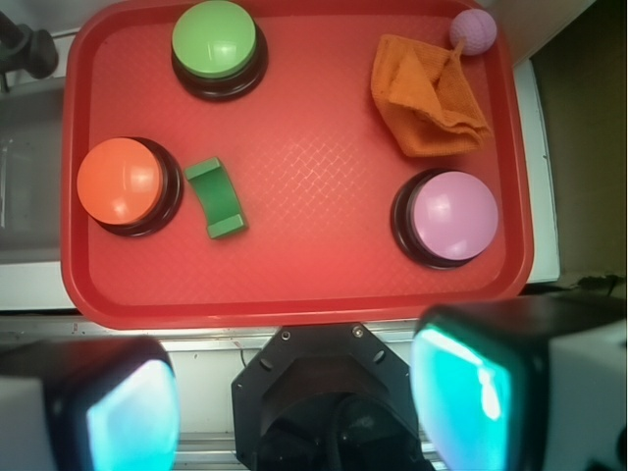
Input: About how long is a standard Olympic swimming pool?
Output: 50 metres
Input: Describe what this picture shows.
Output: A red tray holds three round domed buttons in green, orange and pink, along with an orange cloth, a small purple ball and a green curved block, with a gripper at the bottom of the view.
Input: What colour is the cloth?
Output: Orange
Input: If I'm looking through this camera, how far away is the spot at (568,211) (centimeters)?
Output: ~28.3cm.
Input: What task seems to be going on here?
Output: A gripper seems to be positioned over a tray to handle the objects on it.
